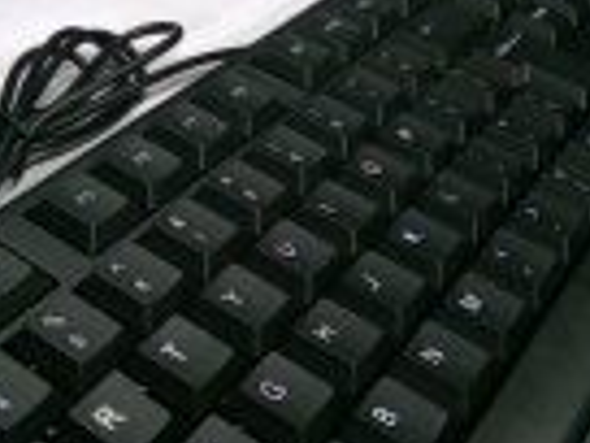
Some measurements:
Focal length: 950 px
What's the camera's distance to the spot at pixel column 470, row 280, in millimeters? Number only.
203

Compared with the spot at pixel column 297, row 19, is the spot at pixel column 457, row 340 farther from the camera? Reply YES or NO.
NO

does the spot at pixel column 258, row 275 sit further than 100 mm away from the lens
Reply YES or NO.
YES

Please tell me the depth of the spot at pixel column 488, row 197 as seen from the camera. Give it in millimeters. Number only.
225

